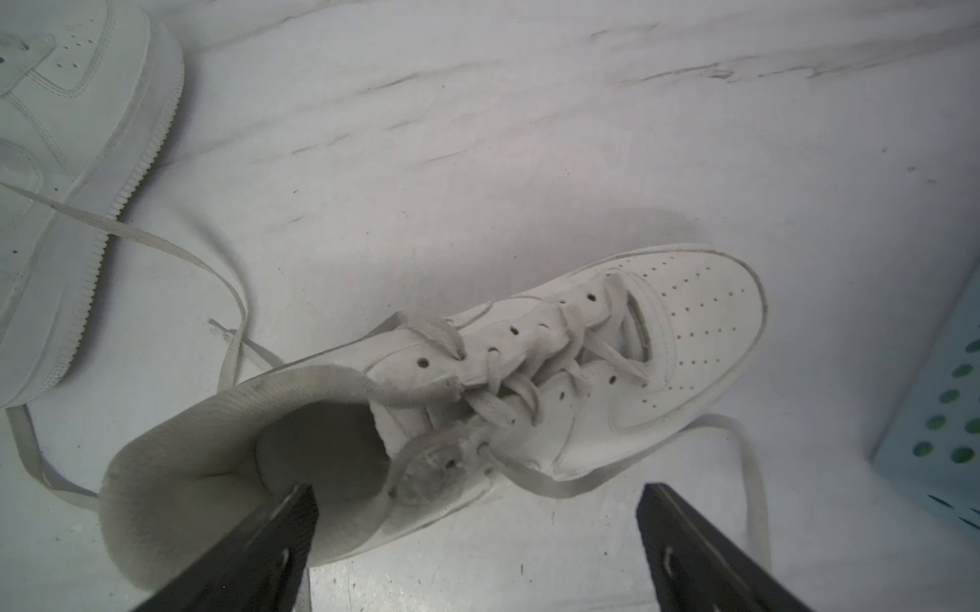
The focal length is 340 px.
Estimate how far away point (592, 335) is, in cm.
14.4
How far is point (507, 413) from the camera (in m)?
0.123
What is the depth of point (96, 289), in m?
0.252
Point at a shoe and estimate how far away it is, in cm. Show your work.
Position in the image: (539, 389)
Opposite edges: (99, 510), (762, 329)
Span in the image = sqrt((762 - 99)^2 + (510 - 329)^2) = 687 px
Actual span: about 26.6 cm
Depth = focal length * actual span / span in the image = 340 * 26.6 / 687 = 13.2 cm
